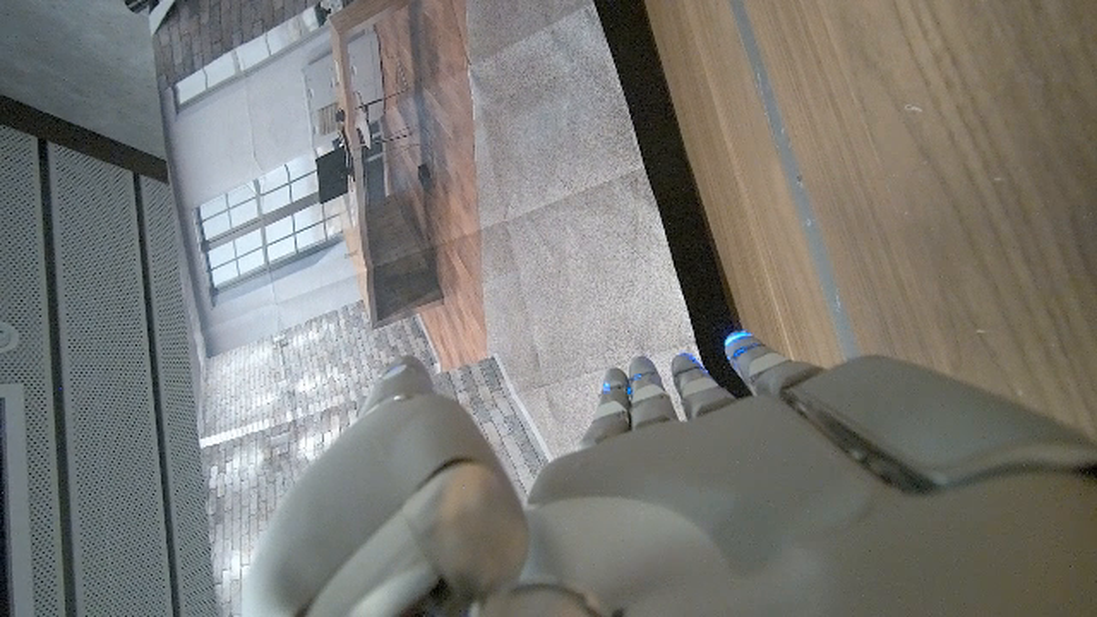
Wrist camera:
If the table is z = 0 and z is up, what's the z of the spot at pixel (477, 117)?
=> approx. 264 mm
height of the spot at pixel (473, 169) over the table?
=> approx. 286 mm
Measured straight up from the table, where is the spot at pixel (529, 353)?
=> approx. 260 mm
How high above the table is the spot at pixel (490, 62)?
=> approx. 227 mm
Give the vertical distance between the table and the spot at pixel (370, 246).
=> approx. 469 mm
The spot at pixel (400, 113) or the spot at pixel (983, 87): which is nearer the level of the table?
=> the spot at pixel (983, 87)
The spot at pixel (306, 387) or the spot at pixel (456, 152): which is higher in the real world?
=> the spot at pixel (306, 387)
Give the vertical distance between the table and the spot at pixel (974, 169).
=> approx. 0 mm
